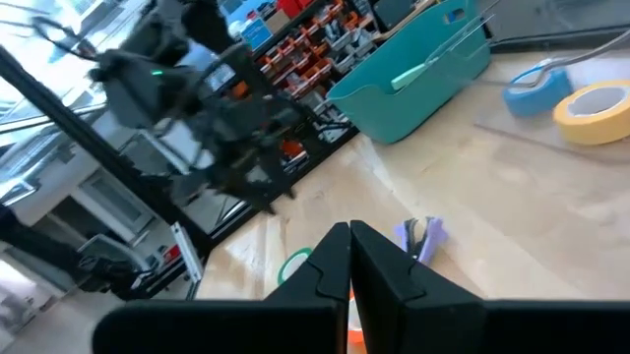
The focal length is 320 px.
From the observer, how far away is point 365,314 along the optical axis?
0.274 ft

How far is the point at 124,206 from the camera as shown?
4.507 meters

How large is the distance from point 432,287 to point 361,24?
8.080ft

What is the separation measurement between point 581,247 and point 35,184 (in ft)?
17.737

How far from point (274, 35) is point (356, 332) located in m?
2.271

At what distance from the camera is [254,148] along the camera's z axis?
0.378m

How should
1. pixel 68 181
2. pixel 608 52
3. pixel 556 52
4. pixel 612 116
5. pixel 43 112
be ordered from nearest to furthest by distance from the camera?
pixel 612 116
pixel 608 52
pixel 556 52
pixel 43 112
pixel 68 181

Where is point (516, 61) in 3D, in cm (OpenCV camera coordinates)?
(31.1, -18.5, 49.4)

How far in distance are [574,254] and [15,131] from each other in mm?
5126

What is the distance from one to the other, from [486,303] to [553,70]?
0.436 m

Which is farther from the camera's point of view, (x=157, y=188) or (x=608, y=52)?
(x=157, y=188)

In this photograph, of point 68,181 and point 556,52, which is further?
point 68,181

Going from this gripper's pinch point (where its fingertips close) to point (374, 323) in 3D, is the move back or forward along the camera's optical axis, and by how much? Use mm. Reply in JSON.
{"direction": "back", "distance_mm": 34}

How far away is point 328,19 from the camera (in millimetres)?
2143

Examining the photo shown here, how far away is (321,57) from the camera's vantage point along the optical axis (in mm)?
2288

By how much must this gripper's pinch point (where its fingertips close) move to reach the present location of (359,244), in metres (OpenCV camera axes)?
(0.001, -0.001, -0.023)

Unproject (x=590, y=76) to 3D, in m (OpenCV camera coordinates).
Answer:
(0.308, -0.117, 0.357)

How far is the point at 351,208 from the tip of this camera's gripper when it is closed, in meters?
0.380

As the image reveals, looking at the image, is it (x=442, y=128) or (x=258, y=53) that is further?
(x=258, y=53)

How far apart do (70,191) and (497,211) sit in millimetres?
5202

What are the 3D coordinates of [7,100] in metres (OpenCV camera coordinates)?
(-3.284, -0.840, 3.362)

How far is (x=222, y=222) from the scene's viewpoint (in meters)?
0.824

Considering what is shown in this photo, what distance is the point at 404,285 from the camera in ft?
0.207

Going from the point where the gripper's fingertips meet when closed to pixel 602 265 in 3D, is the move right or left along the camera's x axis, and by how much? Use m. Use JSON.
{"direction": "right", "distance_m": 0.178}

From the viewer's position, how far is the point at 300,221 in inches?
22.54

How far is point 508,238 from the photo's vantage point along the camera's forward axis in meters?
0.270

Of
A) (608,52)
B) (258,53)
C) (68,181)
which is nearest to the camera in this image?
(608,52)
